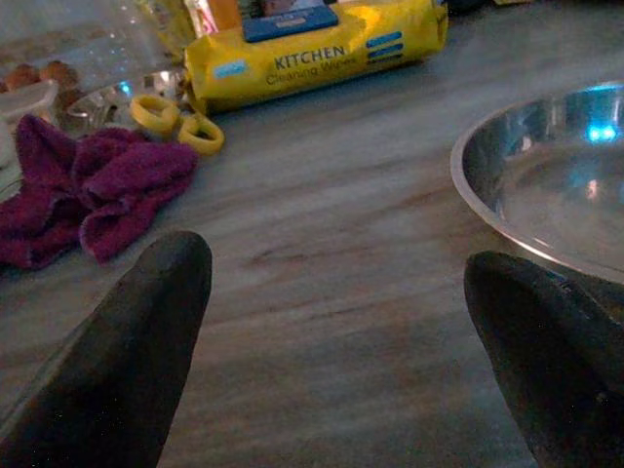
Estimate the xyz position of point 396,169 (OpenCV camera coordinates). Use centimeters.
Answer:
(4.1, -3.5, 20.8)

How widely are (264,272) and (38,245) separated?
0.440 ft

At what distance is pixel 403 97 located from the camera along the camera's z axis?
0.283 m

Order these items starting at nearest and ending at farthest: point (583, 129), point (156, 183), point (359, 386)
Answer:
1. point (359, 386)
2. point (583, 129)
3. point (156, 183)

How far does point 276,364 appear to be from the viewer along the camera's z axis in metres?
0.130

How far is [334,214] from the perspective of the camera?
18.9 cm

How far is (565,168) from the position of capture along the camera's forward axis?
17.1 centimetres

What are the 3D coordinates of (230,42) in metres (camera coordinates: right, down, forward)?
(-0.073, -0.157, 0.317)

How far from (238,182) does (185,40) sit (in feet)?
1.296

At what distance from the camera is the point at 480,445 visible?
98 mm

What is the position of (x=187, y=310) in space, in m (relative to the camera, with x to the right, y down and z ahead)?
(-0.028, 0.016, 0.082)

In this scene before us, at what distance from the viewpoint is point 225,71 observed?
12.20 inches

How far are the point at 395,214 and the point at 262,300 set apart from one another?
0.071 meters

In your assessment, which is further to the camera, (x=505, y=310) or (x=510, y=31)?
(x=510, y=31)

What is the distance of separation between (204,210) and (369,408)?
147 millimetres

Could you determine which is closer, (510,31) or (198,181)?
(198,181)

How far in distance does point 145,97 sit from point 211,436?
23.6 cm

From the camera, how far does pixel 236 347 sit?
0.457 ft

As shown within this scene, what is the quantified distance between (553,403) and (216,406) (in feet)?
0.312

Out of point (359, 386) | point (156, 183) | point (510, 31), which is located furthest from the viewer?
point (510, 31)

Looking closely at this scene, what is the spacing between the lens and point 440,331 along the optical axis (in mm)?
127

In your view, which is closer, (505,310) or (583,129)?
(505,310)

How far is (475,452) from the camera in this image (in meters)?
0.097
